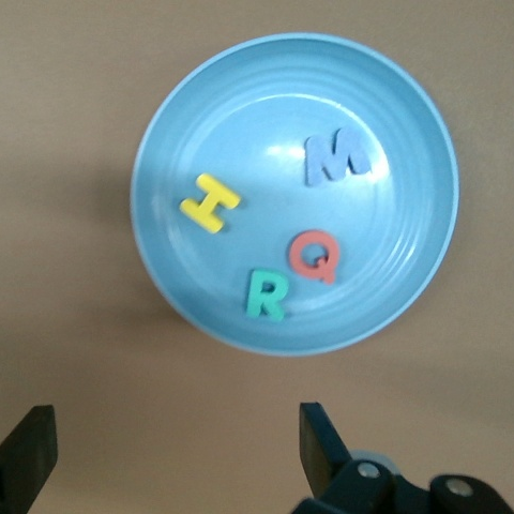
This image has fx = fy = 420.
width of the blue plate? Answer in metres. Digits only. 0.196
